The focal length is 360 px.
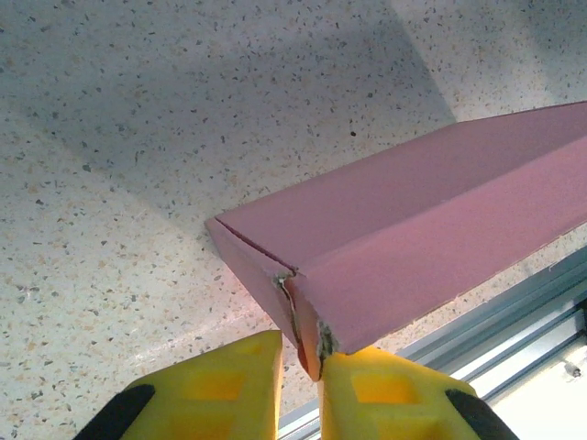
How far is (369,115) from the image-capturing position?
240 millimetres

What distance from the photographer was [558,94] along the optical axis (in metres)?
0.305

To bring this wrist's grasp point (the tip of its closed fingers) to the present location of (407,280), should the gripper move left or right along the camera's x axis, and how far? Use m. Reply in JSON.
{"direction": "right", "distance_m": 0.028}

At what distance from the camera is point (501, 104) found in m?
0.283

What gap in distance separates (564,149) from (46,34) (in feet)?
0.746

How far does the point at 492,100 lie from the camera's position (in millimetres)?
279

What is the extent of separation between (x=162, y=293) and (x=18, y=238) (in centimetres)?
7.6

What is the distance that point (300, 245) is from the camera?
10.9cm

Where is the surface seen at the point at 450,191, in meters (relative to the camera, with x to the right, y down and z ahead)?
(0.050, -0.009, 0.114)

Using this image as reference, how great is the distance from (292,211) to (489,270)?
0.081 meters

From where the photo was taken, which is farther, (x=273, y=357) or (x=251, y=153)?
(x=251, y=153)

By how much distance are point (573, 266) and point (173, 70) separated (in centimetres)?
39.1

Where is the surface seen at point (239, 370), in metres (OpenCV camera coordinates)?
(-0.011, 0.030, 0.070)

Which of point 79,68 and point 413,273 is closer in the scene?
point 413,273

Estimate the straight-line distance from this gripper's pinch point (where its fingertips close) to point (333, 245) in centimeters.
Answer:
3.0

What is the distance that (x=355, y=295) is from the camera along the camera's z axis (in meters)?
0.088

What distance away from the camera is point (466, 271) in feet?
0.308

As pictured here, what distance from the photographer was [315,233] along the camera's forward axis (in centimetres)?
11.6

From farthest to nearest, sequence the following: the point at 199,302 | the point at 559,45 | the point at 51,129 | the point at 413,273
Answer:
the point at 559,45 > the point at 199,302 > the point at 51,129 > the point at 413,273

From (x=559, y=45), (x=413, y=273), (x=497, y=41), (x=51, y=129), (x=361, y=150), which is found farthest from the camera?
(x=559, y=45)

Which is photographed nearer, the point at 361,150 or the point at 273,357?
the point at 273,357

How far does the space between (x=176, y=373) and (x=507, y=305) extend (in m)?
0.329

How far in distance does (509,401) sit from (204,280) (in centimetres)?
30.8

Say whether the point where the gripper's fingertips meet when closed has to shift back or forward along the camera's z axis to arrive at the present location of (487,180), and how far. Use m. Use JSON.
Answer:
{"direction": "forward", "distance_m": 0.020}

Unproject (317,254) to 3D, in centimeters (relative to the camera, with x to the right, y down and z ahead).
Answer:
(0.7, 1.0, 9.8)

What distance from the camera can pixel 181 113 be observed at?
197 millimetres

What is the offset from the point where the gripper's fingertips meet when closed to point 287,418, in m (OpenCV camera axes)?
(-0.005, 0.103, 0.152)
